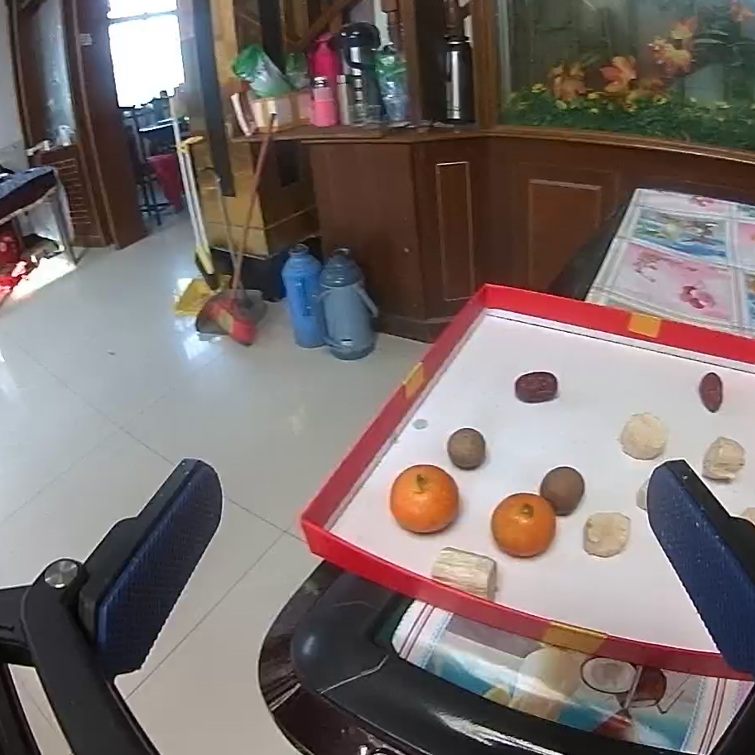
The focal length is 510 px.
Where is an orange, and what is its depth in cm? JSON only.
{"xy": [424, 496], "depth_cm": 23.6}
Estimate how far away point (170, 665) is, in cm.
79.9
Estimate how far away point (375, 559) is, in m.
0.208
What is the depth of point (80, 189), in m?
2.984
